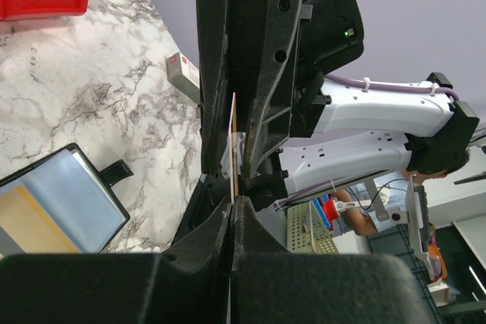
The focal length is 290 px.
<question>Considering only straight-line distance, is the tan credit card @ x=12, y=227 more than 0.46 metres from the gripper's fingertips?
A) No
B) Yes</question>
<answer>A) No</answer>
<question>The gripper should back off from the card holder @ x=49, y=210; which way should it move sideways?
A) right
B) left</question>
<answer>A) right</answer>
